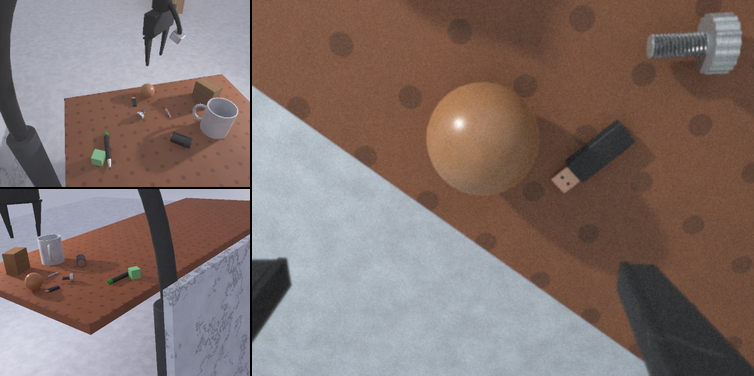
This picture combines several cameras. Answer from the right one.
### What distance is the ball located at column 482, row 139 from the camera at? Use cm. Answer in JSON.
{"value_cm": 22.5}

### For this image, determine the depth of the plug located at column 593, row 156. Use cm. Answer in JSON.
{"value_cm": 27.8}

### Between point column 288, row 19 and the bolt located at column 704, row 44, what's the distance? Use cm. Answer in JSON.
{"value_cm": 20.9}

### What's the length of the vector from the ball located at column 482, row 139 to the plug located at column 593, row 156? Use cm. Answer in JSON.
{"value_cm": 7.9}

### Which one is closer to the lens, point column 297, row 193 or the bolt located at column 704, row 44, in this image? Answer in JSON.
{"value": "bolt located at column 704, row 44"}

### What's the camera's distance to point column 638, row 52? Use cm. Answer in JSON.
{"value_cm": 26.4}

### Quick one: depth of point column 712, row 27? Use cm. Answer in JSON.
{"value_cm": 23.9}

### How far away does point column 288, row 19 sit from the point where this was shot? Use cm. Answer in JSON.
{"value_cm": 25.6}

